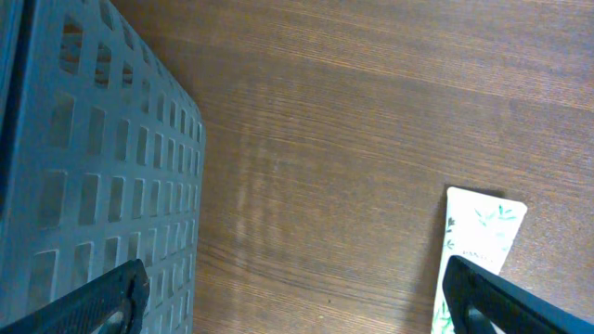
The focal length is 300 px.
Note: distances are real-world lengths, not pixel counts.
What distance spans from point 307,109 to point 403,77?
12.3 cm

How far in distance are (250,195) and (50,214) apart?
0.804 feet

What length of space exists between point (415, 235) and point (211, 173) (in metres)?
0.26

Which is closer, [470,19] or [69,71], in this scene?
[69,71]

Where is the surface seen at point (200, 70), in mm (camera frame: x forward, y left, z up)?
(394, 129, 128)

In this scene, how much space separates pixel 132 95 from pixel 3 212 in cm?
10.9

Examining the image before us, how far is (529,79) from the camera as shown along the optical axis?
0.35 meters

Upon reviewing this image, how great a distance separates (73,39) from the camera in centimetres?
14.1

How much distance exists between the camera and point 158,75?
0.771ft

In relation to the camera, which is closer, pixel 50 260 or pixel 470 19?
pixel 50 260

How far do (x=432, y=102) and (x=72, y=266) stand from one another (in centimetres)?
36.7

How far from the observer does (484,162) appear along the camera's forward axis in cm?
34.6

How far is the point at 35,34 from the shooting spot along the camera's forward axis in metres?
0.12

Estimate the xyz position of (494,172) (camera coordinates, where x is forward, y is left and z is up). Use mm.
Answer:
(344, -225, -5)

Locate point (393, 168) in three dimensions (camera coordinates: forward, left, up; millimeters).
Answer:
(356, -113, -1)

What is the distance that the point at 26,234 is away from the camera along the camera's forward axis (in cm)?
11.7

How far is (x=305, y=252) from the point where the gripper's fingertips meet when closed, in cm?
26.8

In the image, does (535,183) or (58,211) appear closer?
(58,211)

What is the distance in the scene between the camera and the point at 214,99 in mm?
387

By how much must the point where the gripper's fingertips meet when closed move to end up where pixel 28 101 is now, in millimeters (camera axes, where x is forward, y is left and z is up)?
(20, 103, 59)

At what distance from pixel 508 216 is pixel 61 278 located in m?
0.39

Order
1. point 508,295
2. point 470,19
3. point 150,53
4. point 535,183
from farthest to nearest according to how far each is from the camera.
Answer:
point 470,19, point 535,183, point 150,53, point 508,295

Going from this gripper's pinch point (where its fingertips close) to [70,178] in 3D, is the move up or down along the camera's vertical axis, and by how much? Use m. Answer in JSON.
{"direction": "up", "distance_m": 0.029}

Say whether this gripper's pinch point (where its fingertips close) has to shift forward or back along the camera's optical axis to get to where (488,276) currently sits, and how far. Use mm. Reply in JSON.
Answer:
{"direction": "back", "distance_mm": 17}

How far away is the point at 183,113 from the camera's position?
0.30m

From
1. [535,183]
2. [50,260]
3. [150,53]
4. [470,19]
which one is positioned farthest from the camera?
[470,19]

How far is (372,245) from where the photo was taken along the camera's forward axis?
0.35 m
